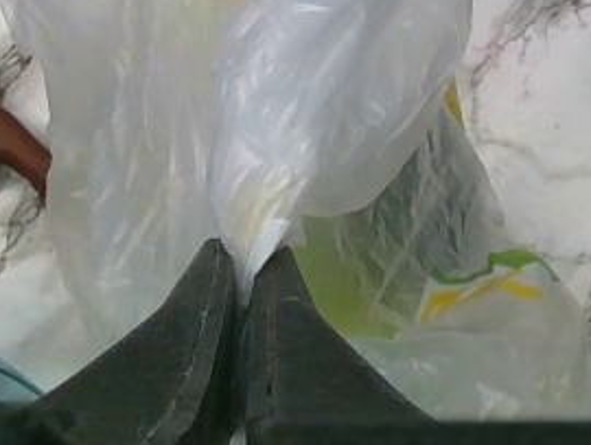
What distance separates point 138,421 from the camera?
0.076 metres

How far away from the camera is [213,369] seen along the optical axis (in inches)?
3.69

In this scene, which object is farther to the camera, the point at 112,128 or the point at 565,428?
the point at 112,128

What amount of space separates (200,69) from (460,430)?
17.2cm

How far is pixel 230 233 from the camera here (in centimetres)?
14.0

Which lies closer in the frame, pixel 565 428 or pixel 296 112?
pixel 565 428

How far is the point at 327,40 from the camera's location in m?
0.152

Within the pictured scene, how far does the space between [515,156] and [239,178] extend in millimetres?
294

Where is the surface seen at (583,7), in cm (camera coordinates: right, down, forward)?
(14.7, -11.0, 43.2)

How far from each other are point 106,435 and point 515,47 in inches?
15.45

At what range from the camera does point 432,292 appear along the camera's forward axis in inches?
9.55

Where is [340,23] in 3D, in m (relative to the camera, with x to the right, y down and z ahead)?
(0.008, -0.036, 0.153)

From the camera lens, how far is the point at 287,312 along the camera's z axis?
0.110 meters

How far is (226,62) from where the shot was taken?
0.152 m

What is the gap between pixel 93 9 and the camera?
23.2cm

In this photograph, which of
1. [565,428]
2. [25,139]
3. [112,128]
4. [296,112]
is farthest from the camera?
[25,139]

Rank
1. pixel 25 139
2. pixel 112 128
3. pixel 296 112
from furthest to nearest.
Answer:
pixel 25 139, pixel 112 128, pixel 296 112

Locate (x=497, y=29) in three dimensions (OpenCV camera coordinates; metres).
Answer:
(0.103, -0.098, 0.432)

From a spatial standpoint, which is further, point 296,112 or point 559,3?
point 559,3

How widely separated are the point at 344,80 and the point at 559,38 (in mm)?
308

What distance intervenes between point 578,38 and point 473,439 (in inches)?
16.90

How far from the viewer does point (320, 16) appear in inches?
5.95
